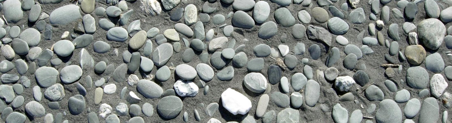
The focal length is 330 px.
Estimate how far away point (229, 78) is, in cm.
62.4
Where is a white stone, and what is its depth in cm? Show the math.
Pixel: (235, 101)
Opposite edges: (221, 93), (249, 110)
Apparent span = √((249 - 221)² + (110 - 93)²) = 33 px
Physical span ≈ 6.0 cm
Distance = focal length × physical span / apparent span = 330 × 6.0 / 33 = 60.0 cm
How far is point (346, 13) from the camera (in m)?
0.66
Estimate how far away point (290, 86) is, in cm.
63.0
